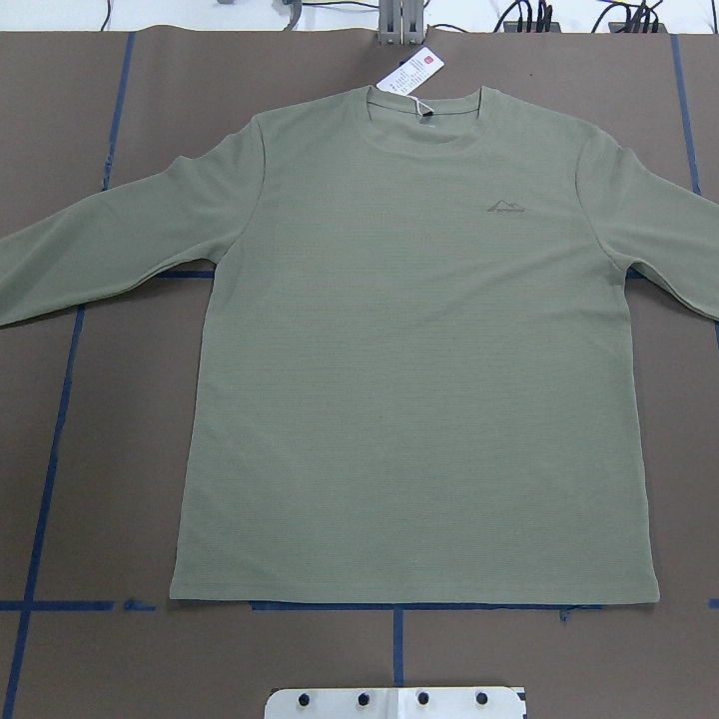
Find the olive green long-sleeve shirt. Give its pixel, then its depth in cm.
(414, 380), 85.0 cm
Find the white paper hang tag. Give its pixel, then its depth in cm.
(418, 67), 101.9 cm
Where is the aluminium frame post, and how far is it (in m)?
(400, 21), 0.990 m
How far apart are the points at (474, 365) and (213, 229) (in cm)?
38.5
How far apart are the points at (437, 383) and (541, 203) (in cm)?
29.0
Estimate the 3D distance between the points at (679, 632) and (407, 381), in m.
0.408
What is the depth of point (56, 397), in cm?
83.2
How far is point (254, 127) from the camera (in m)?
0.966
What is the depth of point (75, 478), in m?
0.799
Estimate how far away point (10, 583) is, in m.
0.760
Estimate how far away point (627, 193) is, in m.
0.940
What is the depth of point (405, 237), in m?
0.913
